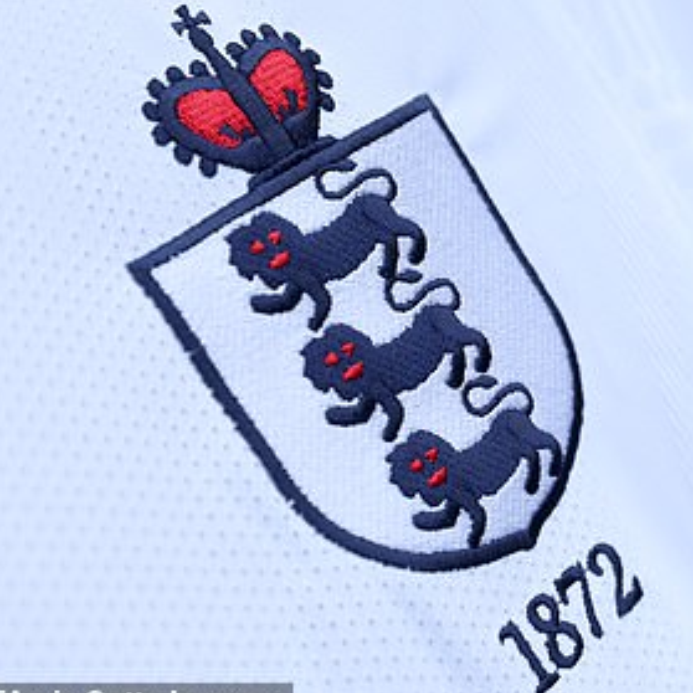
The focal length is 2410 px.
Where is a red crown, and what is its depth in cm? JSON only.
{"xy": [239, 100], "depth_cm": 37.3}
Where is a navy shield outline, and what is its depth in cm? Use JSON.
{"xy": [388, 309], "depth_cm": 37.5}
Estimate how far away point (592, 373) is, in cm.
39.3
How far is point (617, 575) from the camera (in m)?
0.382
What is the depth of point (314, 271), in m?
0.370
